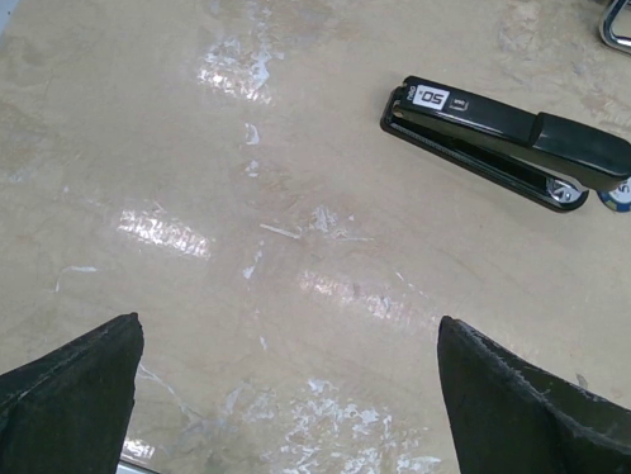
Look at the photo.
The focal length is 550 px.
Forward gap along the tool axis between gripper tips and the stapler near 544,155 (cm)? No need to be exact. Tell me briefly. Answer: Approximately 17cm.
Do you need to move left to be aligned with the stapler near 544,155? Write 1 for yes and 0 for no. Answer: 0
